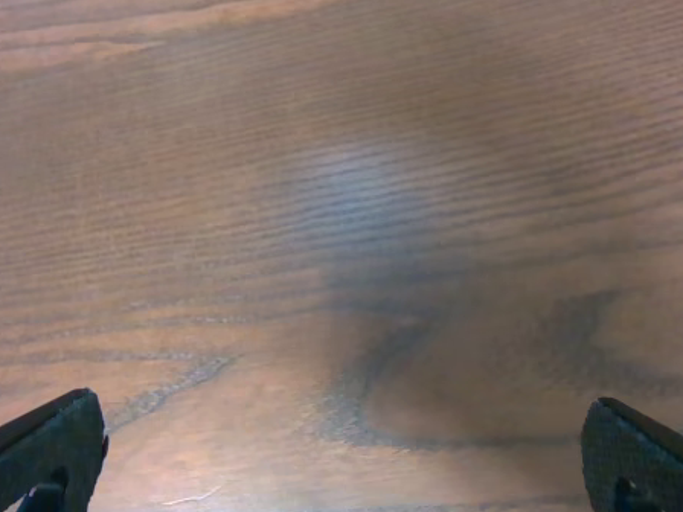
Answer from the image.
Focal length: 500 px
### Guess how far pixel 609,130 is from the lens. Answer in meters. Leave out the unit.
0.225

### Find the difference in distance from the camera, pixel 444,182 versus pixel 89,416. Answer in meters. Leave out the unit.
0.136

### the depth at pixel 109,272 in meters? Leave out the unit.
0.230

